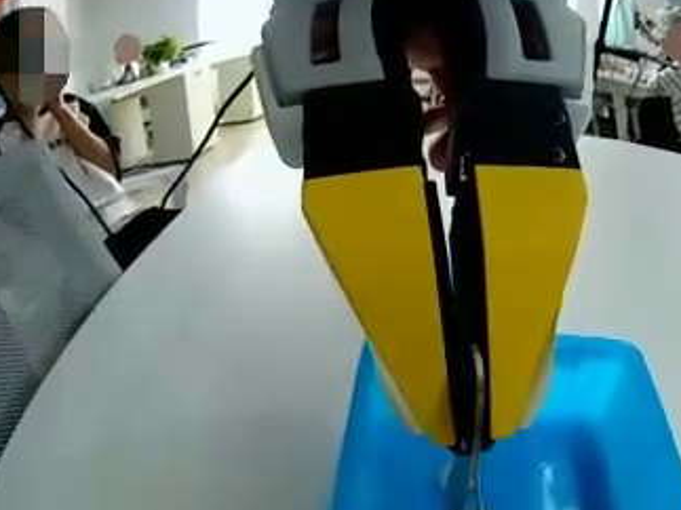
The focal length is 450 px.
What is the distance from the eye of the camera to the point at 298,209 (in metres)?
0.436

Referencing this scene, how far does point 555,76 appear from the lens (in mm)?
83

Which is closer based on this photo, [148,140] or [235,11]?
[148,140]

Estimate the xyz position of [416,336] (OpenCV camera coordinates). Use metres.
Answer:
(0.012, 0.013, 0.068)

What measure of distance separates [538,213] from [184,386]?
0.229 metres

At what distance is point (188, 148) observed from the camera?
10.816 feet

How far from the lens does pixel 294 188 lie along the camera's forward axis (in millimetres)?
489

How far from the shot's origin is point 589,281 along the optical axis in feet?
0.970

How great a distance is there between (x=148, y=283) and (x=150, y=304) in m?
0.034

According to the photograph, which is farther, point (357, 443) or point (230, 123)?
point (230, 123)

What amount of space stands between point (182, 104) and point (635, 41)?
290.8 cm

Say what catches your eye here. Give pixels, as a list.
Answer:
- tweezers [473,471]

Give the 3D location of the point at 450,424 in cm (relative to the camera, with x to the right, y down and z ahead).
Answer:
(1.7, 2.7, 6.6)

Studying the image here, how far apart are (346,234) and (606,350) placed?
0.151 meters

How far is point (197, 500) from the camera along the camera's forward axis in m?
0.179

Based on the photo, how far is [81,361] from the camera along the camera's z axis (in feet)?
0.906

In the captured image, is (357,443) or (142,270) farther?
(142,270)

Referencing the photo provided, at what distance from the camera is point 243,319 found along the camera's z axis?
0.293 meters
